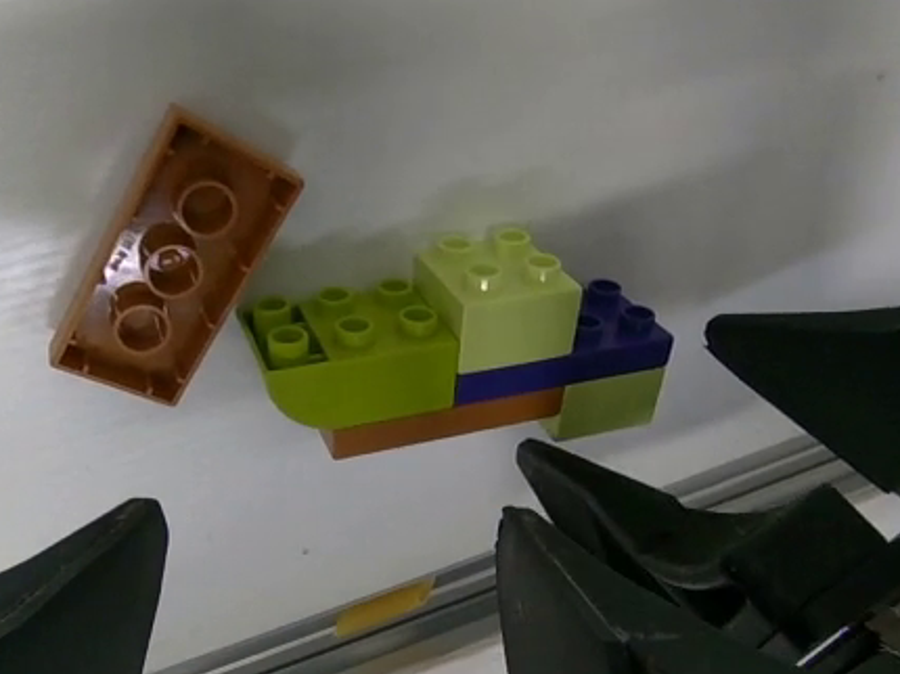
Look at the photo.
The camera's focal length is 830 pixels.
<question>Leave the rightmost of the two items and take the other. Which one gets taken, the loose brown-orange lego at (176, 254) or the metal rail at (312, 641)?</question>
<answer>The loose brown-orange lego.</answer>
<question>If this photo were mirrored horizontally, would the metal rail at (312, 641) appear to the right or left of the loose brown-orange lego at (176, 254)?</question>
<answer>Left.</answer>
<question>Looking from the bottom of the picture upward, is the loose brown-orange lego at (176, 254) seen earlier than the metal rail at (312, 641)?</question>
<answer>No.</answer>
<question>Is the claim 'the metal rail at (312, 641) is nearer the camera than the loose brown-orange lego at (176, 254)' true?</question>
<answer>No.</answer>
